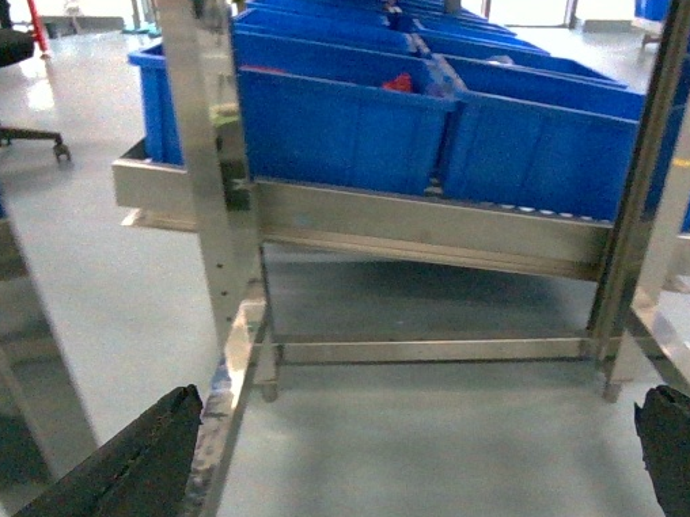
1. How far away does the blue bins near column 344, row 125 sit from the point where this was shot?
83.1 centimetres
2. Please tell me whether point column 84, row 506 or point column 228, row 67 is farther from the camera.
Point column 228, row 67
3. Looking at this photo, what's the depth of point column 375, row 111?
81.9 centimetres
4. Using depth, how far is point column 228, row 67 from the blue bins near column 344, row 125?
23.6 centimetres
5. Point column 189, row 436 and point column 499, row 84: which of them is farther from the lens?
Point column 499, row 84
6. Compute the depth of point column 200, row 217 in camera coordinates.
79.6 centimetres
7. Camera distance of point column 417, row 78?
109.3 centimetres
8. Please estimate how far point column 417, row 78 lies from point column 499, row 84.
17.8 centimetres
